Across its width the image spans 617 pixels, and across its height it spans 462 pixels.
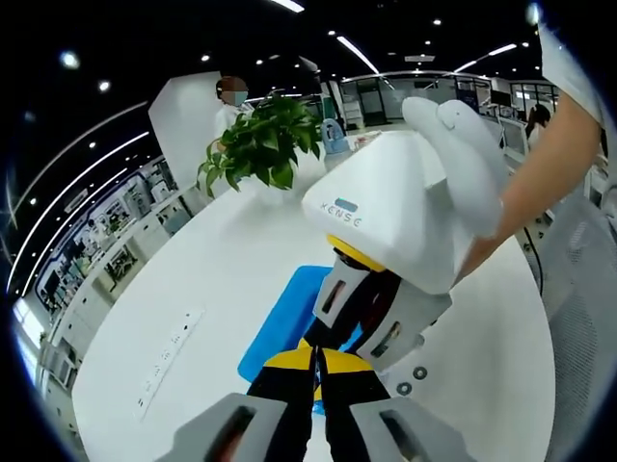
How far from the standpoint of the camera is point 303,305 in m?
0.281

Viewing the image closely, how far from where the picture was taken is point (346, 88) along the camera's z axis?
4.100 metres

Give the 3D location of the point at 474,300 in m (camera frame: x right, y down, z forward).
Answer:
(0.217, 0.075, 0.210)

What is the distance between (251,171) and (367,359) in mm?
503

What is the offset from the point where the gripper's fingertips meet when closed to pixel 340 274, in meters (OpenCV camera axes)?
(0.013, -0.038, 0.025)

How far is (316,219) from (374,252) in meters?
0.026

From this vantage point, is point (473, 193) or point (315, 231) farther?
point (315, 231)

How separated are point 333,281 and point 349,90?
19.019 feet

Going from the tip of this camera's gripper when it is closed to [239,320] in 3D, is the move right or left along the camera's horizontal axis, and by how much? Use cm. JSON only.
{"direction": "left", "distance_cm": 13.5}

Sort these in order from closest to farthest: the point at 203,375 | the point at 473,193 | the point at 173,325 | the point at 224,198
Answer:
the point at 473,193, the point at 203,375, the point at 173,325, the point at 224,198

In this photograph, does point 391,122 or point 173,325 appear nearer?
point 173,325

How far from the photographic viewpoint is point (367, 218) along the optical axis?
0.061m

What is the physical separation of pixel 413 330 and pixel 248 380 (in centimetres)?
17.6

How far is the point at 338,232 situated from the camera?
6.9cm

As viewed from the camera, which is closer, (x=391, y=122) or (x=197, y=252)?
(x=197, y=252)

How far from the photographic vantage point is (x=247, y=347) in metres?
0.263

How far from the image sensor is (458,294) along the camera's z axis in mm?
229

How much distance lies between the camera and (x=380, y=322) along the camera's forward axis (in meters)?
0.114

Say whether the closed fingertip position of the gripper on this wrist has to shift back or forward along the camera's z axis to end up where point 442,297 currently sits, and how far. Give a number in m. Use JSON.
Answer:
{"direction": "back", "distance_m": 0.024}

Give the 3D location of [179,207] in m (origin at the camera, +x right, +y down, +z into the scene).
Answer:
(-2.536, -0.715, 3.076)

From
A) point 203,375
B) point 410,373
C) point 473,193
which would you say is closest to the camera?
point 473,193

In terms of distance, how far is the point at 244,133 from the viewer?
1.472 ft

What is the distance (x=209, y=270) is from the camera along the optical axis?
17.84 inches

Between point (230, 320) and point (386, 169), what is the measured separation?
13.50 inches

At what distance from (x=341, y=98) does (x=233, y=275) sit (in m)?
5.475

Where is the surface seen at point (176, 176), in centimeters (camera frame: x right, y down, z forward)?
(-200.4, -99.4, 226.8)

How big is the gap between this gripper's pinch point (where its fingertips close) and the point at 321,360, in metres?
0.016
